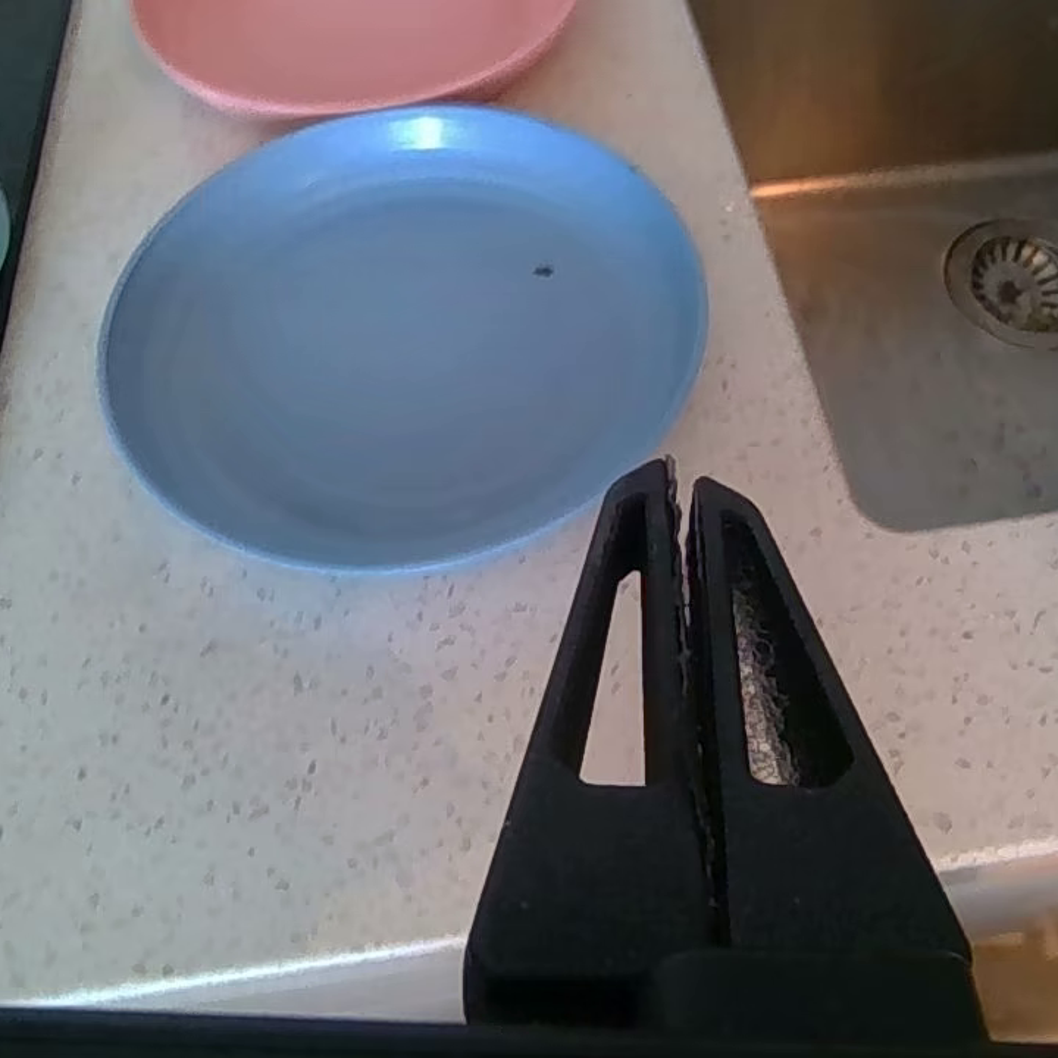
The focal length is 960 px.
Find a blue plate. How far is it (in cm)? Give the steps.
Location: (403, 335)
Opposite edges: (103, 390), (703, 290)
Size in pixels = sqrt((703 - 103)^2 + (390 - 290)^2) = 608 px
True size: about 19.9 cm
Distance = focal length * true size / size in pixels = 960 * 19.9 / 608 = 31.4 cm
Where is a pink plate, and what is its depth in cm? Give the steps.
Location: (278, 56)
Opposite edges: (157, 59), (537, 59)
Size in pixels = 537 - 157 = 380 px
True size: about 15.4 cm
Distance = focal length * true size / size in pixels = 960 * 15.4 / 380 = 38.9 cm
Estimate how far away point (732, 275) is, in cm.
35.9
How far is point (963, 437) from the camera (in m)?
0.59
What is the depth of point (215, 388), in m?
0.33
